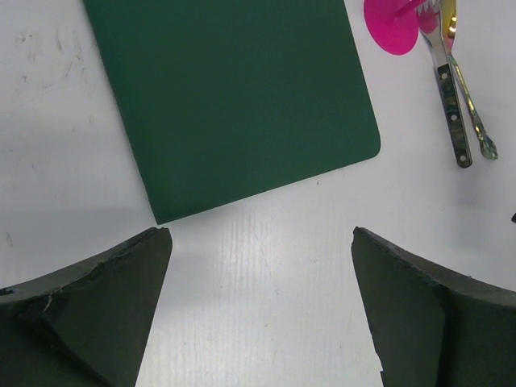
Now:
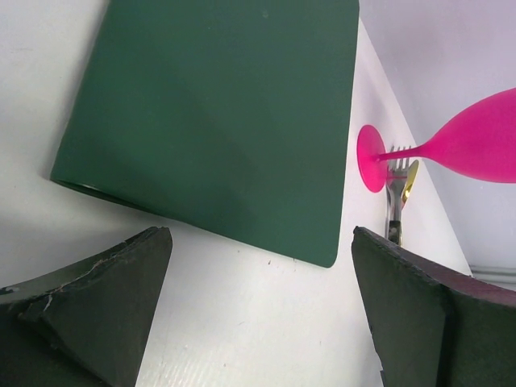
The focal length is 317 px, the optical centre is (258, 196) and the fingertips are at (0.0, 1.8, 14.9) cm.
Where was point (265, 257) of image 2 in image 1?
[312, 182]
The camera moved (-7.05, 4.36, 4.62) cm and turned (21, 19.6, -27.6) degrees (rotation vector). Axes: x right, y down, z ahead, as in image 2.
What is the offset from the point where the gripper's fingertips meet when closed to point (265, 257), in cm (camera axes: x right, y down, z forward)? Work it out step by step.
Match in image 1: (312, 182)
Lens distortion: small
Without the rotation = (312, 182) rotated by (-21, -19.6, 27.6) degrees = (176, 300)
Parallax in x = 176 − 265 = -89 px
Pixels from centre = 176 − 258 = -82 px
Depth = (focal length × move right − pixels from centre × move ahead) / parallax = (317 × (-7.05) − (-82) × 4.62) / (-89) = (-2234.85 − (-378.84)) / (-89) = -1856.01 / (-89) = 20.9 cm
Right of the camera = (x − centre x) × depth / focal length = (265 − 258) × 20.9 / 317 = 0.5 cm
Down from the camera = (y − centre y) × depth / focal length = (257 − 196) × 20.9 / 317 = 4.0 cm
Offset = (right, down, depth) − fingertips = (0.5, 4.0, 20.9) − (0.0, 1.8, 14.9) = (0.5, 2.2, 6.0) cm
Between the fingers? no
